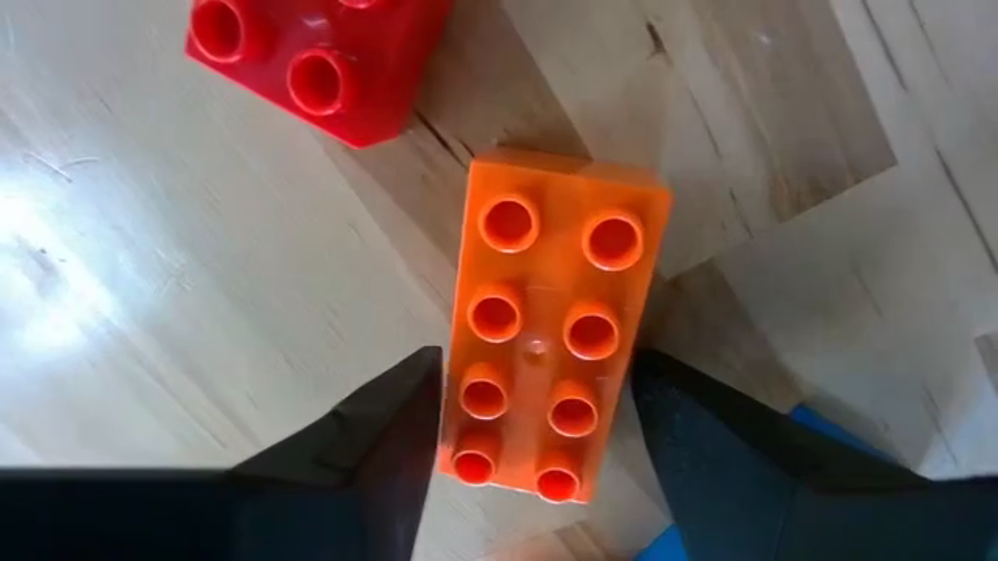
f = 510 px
1. If the orange block at [566, 217] were spun around to face directly away from the red block at [331, 55], which side of the picture would it be facing, left or right?
[A] right [B] left
[A]
2. Which side of the red block at [331, 55] would I tap, left or right as seen in the image, to move it closer to the orange block at [566, 217]?
[A] left [B] right
[A]
3. Trimming the image from the top edge downward, which of the orange block at [566, 217] or the red block at [331, 55] stays visible longer?
[A] the orange block [B] the red block
[A]
4. Discarding the one that sits higher in the picture, which of the red block at [331, 55] or the orange block at [566, 217] is kept?
[A] the red block [B] the orange block
[B]
